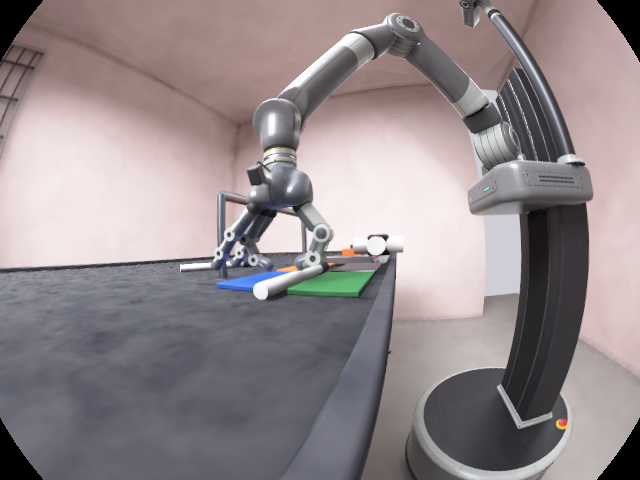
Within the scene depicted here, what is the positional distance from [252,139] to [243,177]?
1.807ft

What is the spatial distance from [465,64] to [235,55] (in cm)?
233.5

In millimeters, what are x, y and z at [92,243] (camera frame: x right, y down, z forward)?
(-1788, 28, 1072)

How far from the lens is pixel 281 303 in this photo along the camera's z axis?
250 millimetres

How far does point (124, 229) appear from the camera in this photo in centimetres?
137.4

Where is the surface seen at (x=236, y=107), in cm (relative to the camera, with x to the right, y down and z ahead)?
(-108.3, -171.8, 236.5)

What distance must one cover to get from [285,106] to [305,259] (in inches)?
10.41

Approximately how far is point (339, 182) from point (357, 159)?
1.045 feet

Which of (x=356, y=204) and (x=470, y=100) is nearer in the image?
(x=470, y=100)

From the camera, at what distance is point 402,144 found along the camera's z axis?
205.3cm

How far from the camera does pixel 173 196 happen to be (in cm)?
189.9

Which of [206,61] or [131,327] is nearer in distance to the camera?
[131,327]

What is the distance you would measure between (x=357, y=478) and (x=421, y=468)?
73.0 centimetres

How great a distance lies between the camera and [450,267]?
1.894m

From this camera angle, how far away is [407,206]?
6.721 ft

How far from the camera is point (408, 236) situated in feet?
6.712

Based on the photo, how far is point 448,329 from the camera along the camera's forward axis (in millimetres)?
1642

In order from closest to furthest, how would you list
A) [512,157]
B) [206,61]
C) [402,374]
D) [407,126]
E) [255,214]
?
[255,214] → [512,157] → [402,374] → [206,61] → [407,126]

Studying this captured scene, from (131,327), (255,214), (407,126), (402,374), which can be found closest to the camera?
(131,327)

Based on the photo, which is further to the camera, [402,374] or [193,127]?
[193,127]

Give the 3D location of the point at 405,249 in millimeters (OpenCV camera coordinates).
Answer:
(839, 93, 2055)

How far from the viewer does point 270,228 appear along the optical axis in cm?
257.8

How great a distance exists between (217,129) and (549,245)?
322.4 cm
